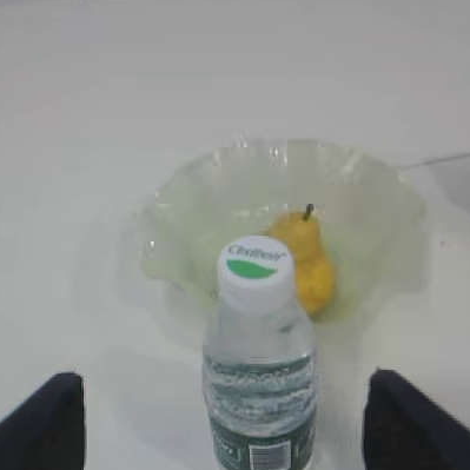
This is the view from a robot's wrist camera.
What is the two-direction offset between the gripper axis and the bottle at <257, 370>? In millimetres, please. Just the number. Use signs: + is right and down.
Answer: 17, 66
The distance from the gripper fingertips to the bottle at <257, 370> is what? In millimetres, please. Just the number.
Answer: 140
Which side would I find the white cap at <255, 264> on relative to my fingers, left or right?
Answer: right
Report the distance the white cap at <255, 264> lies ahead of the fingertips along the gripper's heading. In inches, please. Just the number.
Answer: 4.6
